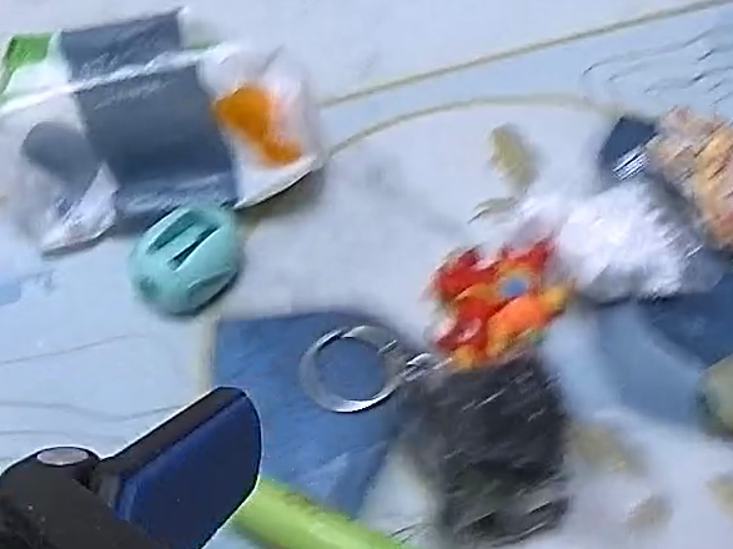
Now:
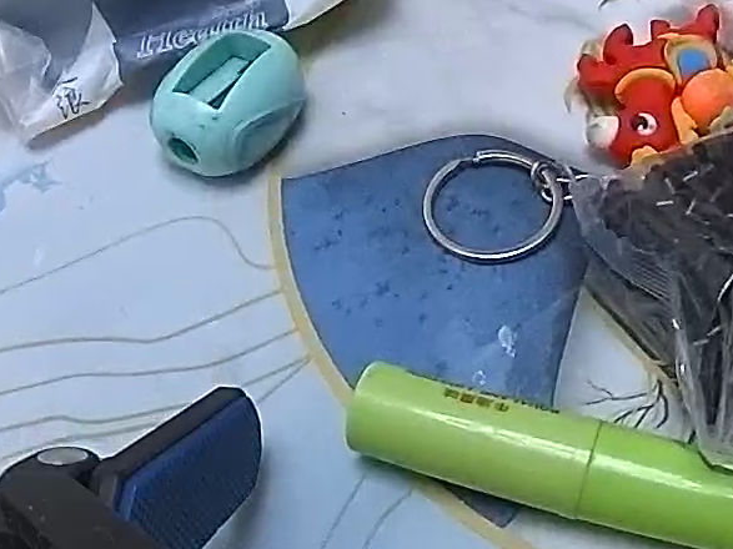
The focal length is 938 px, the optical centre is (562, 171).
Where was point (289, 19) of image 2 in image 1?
[239, 199]
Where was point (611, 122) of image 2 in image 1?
[447, 323]
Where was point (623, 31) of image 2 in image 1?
[472, 254]
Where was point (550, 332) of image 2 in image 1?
[368, 464]
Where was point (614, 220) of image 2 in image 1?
[414, 406]
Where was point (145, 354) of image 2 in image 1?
[104, 427]
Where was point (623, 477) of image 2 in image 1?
out of view
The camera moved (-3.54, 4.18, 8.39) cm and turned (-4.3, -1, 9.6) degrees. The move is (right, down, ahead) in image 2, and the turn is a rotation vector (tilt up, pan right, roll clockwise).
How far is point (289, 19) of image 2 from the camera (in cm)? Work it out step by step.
Same point in image 1: (239, 199)
Lens distortion: too large to triangulate
Depth by eye: about 22.1 cm
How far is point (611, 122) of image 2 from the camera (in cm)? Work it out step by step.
Same point in image 1: (447, 323)
Lens distortion: small
With the camera's turn undone = (447, 323) rotated by (4.3, 1, -9.6) degrees = (485, 267)
Shift in y = 267 - 122 = 145 px
Pixels from centre = 267 - 171 = 96 px
Depth = (focal length * move down - pixels from centre * move ahead) / shift = (938 * 4.18 - 96 * 8.39) / 145 = (3920.84 - 805.44) / 145 = 3115.4 / 145 = 21.5 cm
